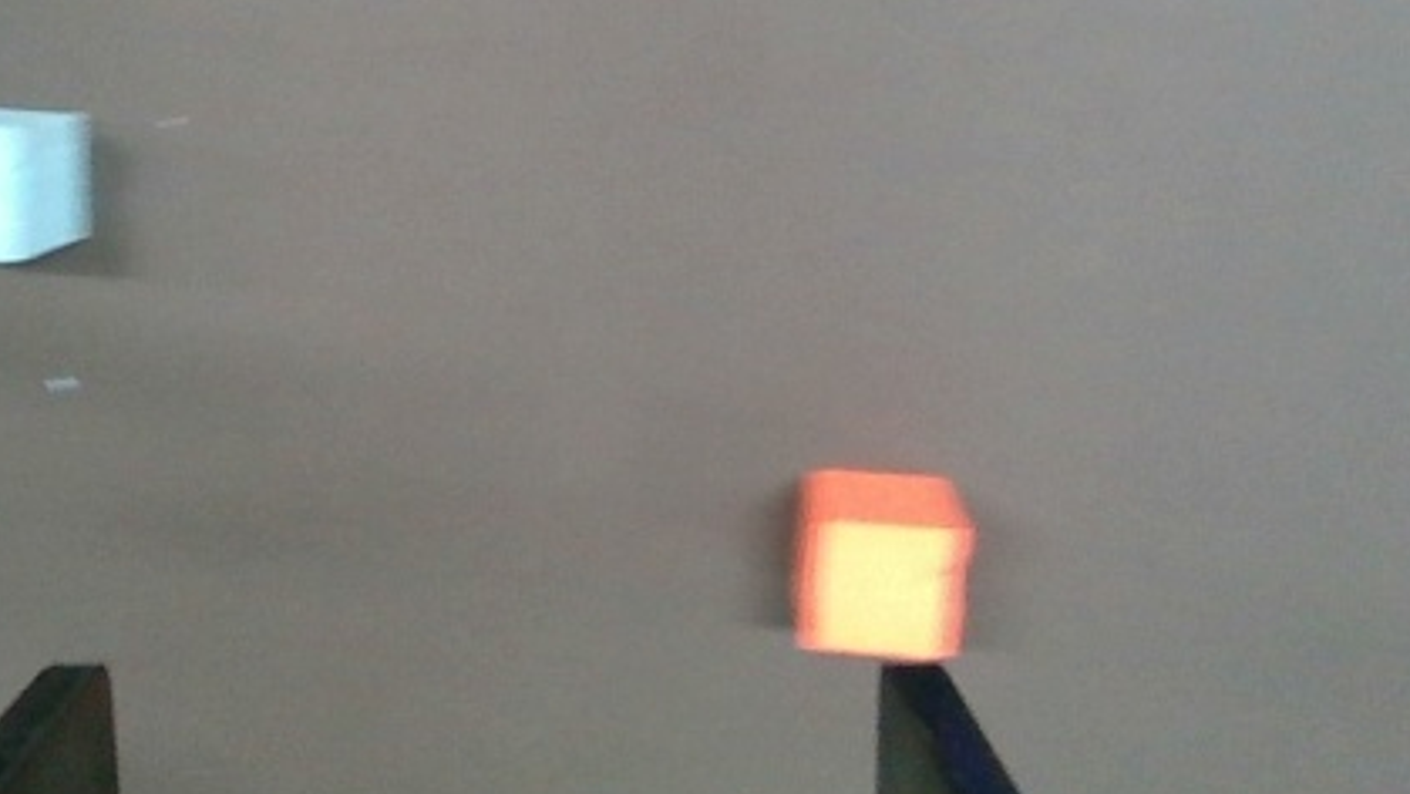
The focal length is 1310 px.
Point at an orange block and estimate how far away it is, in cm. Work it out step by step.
Position in the image: (890, 539)
Edge pixels: (877, 656), (891, 475)
Span in the image = √((891 − 877)² + (656 − 475)²) = 182 px
Physical span ≈ 8.3 cm
Distance = focal length × physical span / span in the image = 1310 × 8.3 / 182 = 59.7 cm
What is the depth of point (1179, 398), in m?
0.61
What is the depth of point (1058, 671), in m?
0.64
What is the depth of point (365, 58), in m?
0.62
